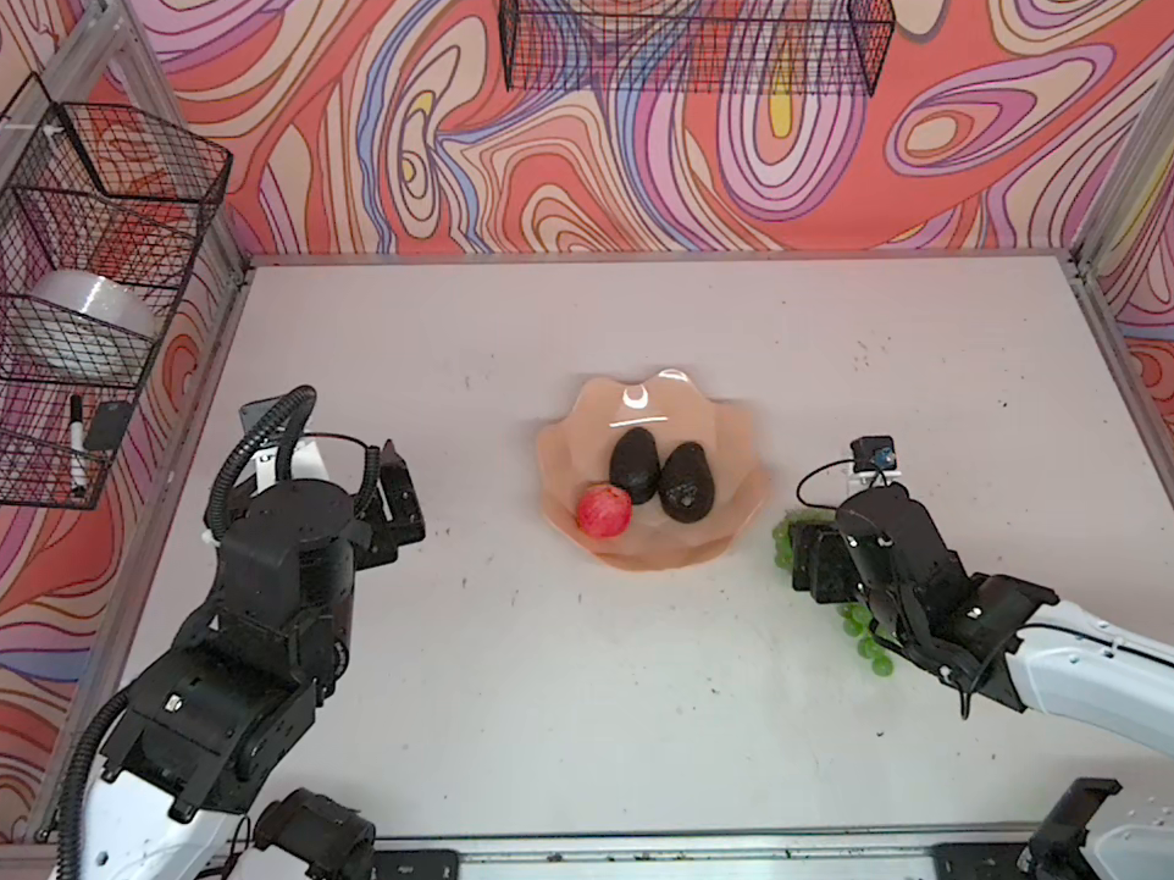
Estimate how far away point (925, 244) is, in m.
1.28
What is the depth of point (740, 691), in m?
0.87
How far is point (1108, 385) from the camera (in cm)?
111.4
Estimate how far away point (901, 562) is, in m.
0.66
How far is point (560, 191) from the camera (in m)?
1.21
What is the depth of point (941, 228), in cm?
126.2
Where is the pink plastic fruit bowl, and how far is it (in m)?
(659, 470), 0.975 m
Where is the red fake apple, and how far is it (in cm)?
(603, 510), 91.7 cm
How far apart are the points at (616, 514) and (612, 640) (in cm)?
12.3
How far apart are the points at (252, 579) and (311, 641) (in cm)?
6.4
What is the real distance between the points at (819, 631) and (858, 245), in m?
0.59
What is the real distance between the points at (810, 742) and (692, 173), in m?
0.70
